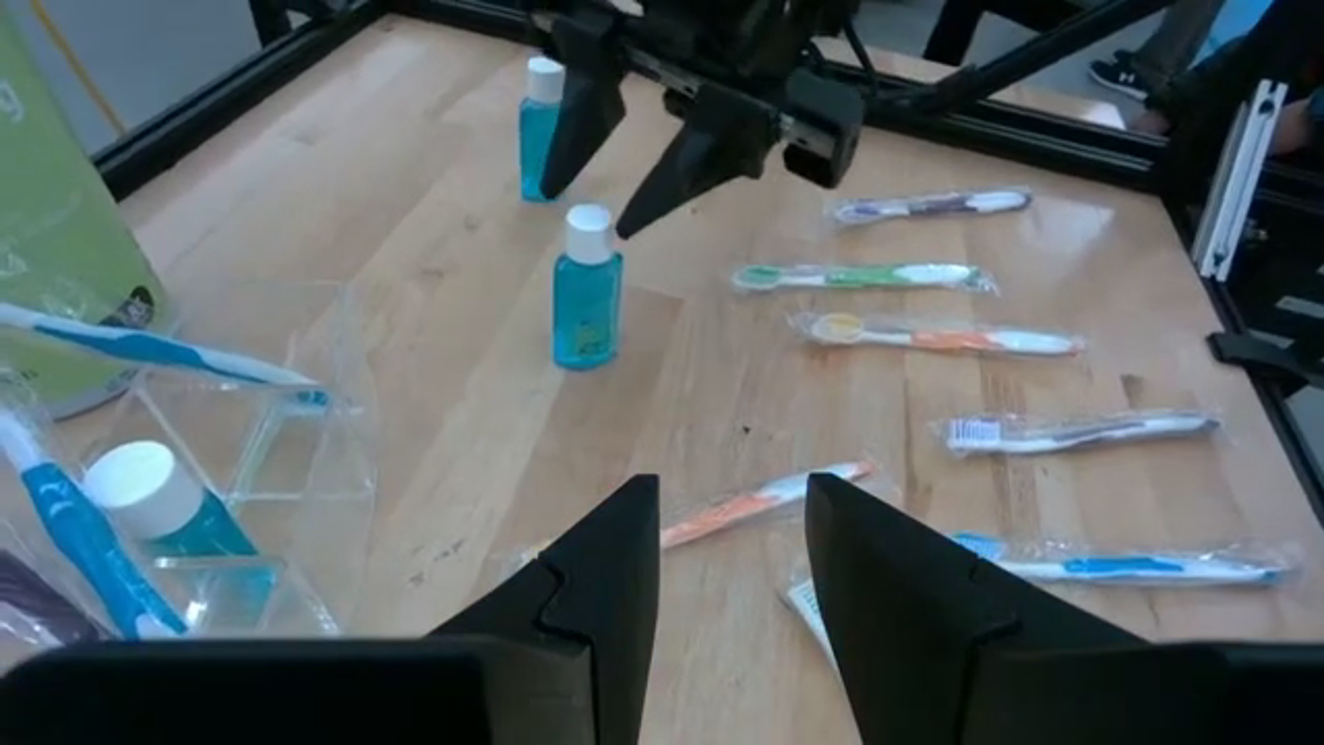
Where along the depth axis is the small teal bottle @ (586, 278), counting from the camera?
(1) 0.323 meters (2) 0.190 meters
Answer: (1) 0.323 meters
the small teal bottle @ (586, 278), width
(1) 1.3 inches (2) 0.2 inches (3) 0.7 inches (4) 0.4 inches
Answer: (1) 1.3 inches
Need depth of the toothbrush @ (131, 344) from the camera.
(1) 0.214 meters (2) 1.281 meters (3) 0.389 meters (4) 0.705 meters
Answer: (1) 0.214 meters
